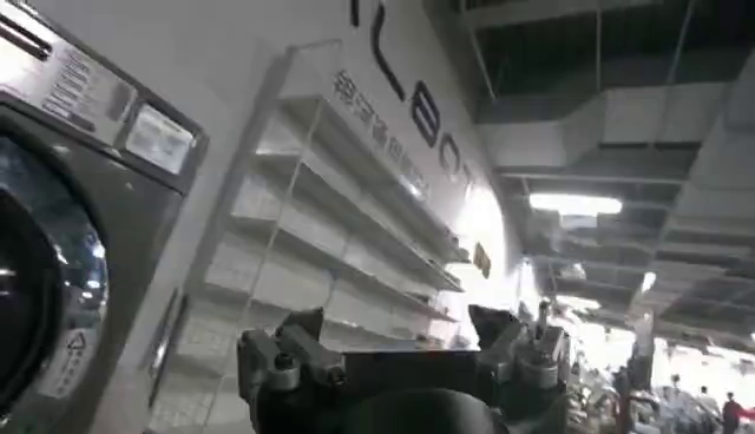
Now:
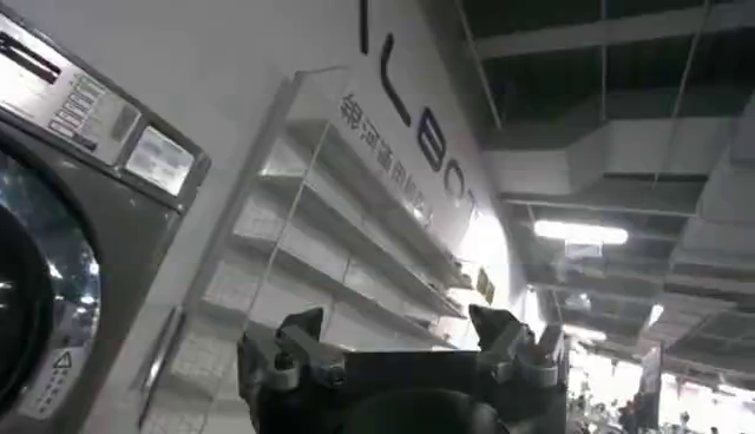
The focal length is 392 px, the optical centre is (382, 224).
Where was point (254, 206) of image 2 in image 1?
[251, 186]
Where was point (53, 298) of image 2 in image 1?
[61, 280]
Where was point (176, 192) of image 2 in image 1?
[176, 173]
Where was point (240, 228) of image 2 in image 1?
[238, 208]
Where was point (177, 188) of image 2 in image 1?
[177, 168]
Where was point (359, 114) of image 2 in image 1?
[352, 90]
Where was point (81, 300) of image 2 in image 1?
[88, 283]
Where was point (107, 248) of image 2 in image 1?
[111, 230]
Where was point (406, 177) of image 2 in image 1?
[402, 153]
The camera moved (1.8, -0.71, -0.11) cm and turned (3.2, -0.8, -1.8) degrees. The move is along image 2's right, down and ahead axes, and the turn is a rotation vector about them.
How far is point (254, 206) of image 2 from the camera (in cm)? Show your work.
Match in image 1: (251, 186)
Lens distortion: small
With the camera's turn undone = (251, 186) rotated by (-3.2, 0.8, 1.8) degrees = (258, 204)
Shift in x = 258 - 254 = 4 px, too small to triangulate
Depth by eye ≈ 192.4 cm
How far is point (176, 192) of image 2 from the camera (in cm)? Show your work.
Match in image 1: (176, 173)
Lens distortion: small
With the camera's turn undone = (176, 173) rotated by (-3.2, 0.8, 1.8) degrees = (185, 189)
Shift in x = 185 - 176 = 9 px, too small to triangulate
Depth by eye ≈ 69.7 cm
